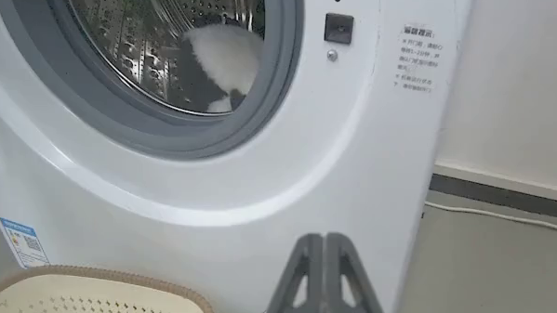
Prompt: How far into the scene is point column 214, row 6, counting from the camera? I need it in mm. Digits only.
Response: 826

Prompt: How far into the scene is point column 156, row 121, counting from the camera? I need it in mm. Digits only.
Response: 564

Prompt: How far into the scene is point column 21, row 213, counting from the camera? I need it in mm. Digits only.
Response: 669

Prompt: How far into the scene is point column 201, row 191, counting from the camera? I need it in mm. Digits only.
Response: 527

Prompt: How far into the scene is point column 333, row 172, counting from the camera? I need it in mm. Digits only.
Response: 420

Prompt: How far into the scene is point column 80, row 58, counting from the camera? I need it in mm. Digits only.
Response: 573

